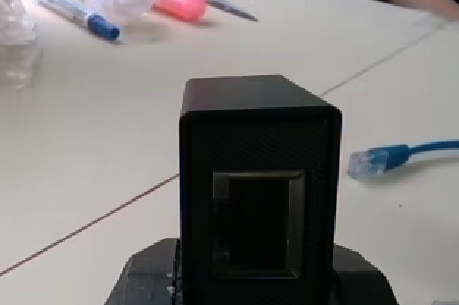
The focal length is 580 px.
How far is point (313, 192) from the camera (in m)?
0.073
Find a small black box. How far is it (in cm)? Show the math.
Location: (260, 140)
Endpoints: (182, 288), (329, 288)
Span in pixels = 329 - 182 = 147 px
Physical span: about 1.9 cm
Depth = focal length * physical span / span in pixels = 580 * 1.9 / 147 = 7.5 cm
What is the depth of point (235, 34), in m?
0.510
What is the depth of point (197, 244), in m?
0.075
